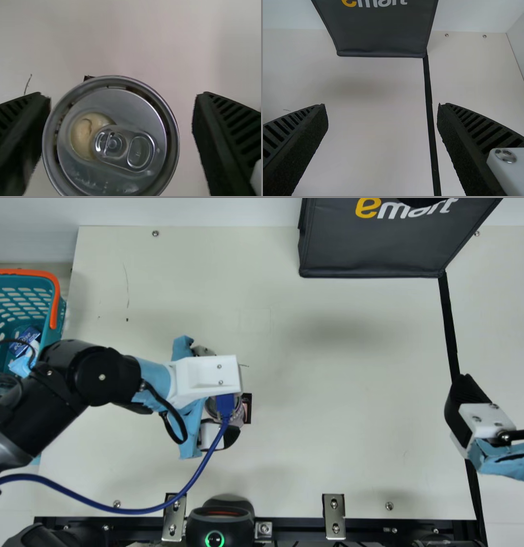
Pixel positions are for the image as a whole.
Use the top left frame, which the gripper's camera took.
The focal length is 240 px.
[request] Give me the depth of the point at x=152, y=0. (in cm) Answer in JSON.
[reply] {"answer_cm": 24.6}
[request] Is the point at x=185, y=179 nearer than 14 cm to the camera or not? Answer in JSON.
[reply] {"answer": false}
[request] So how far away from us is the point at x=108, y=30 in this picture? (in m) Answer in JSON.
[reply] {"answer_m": 0.246}
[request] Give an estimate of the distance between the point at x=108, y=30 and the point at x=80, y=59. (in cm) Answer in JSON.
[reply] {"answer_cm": 4.2}
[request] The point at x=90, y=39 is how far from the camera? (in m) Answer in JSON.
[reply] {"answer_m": 0.246}
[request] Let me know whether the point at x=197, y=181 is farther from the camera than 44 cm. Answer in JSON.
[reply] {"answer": false}
